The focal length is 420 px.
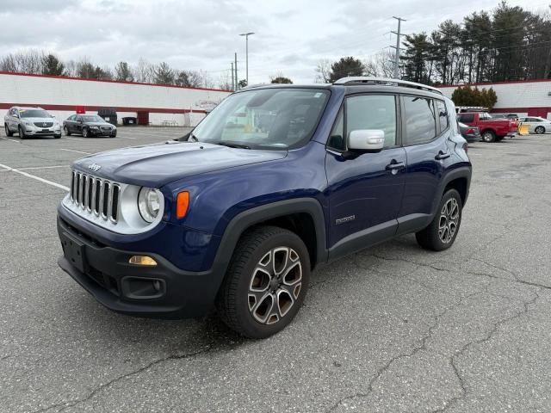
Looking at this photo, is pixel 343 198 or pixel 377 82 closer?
pixel 343 198

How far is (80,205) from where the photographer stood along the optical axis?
296 centimetres

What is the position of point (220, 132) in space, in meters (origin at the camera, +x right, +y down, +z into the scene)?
(-0.49, -0.66, 3.75)

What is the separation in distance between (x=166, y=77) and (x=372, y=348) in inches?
3283

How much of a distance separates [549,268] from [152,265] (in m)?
4.03

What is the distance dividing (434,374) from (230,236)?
1.47m

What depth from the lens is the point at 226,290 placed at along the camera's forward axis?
8.61ft

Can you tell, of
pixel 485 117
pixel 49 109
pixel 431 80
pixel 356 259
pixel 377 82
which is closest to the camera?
pixel 377 82

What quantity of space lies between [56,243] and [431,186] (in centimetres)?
412

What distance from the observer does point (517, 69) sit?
201 feet

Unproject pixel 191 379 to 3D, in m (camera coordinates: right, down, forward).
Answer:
(-0.49, 1.00, 2.43)

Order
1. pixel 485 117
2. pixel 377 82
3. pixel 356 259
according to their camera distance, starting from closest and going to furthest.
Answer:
1. pixel 377 82
2. pixel 356 259
3. pixel 485 117

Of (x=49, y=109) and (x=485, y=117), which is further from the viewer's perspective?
(x=49, y=109)

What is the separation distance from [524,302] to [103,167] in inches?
136

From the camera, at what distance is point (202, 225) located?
2395 mm

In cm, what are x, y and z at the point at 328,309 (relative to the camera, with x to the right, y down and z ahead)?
(42, 81, 332)

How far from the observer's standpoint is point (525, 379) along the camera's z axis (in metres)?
2.48

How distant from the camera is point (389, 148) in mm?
3727

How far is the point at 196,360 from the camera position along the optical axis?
2.61m

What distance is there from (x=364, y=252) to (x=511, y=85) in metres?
51.1

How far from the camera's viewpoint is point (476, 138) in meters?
22.6

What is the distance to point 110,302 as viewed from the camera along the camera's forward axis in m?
2.51

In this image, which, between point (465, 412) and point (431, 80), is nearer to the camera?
point (465, 412)
